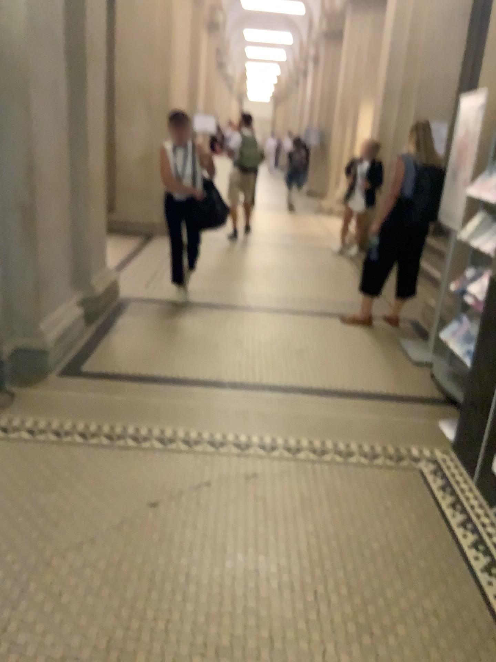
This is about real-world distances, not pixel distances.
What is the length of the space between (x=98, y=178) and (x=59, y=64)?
1.25 meters

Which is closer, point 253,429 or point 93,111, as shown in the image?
point 253,429

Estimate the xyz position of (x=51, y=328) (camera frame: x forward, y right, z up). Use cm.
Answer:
(349, -122, -3)

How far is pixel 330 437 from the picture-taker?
9.56 feet

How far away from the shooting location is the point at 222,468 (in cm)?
257

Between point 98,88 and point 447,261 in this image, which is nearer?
point 98,88

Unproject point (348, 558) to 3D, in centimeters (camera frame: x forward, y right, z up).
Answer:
(206, 37, -86)

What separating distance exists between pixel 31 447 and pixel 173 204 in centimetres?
281

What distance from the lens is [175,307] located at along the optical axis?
4.79 metres

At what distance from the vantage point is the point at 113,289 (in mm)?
4613

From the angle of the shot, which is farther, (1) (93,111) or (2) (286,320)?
(2) (286,320)

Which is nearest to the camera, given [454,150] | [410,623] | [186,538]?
[410,623]

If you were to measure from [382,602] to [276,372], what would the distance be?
75.4 inches

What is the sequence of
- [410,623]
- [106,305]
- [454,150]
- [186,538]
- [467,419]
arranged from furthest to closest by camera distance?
[106,305] > [454,150] > [467,419] > [186,538] > [410,623]

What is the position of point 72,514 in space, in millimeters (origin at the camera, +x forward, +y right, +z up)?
(2172, -678, -740)

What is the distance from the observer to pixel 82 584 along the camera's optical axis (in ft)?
6.03

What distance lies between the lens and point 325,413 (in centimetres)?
317

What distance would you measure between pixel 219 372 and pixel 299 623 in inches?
76.8

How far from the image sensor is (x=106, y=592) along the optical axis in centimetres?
182

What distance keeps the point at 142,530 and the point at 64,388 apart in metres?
1.37

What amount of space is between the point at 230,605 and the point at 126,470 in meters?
0.88

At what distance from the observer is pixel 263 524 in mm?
2205

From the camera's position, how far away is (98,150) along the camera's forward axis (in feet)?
14.0
